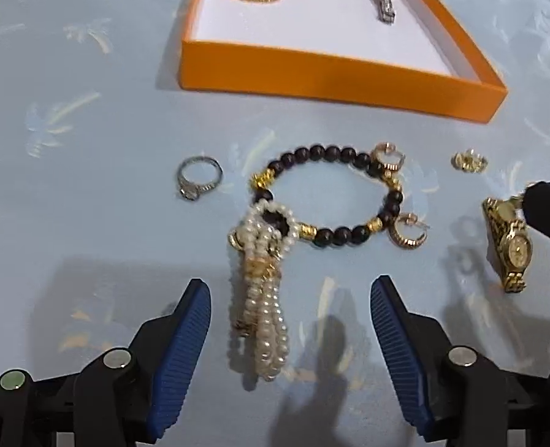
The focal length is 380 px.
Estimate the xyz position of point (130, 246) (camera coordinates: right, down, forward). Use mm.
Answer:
(-58, 10, 144)

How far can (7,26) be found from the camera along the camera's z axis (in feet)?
0.688

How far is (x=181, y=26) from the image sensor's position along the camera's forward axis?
0.762 feet

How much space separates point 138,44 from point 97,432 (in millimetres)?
227

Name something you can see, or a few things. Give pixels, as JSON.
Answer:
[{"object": "dark beaded bracelet", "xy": [328, 196]}, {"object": "pearl bracelet", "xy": [260, 285]}, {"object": "silver ring", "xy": [198, 178]}]

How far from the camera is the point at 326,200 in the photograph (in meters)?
0.172

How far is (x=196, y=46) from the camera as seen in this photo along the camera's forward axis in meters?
0.172

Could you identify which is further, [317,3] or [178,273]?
[317,3]

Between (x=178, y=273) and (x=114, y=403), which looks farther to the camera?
(x=178, y=273)

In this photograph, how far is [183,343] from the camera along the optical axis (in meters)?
0.093

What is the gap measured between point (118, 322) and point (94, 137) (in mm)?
94

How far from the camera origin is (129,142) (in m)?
0.171

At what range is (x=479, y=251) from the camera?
171mm

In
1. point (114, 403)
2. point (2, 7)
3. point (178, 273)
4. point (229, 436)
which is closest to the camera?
point (114, 403)

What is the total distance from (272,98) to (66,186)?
0.120 metres

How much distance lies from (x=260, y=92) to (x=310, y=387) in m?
0.153

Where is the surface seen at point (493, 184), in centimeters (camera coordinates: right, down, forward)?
(13.1, -2.1, 19.9)

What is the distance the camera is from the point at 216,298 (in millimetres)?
140
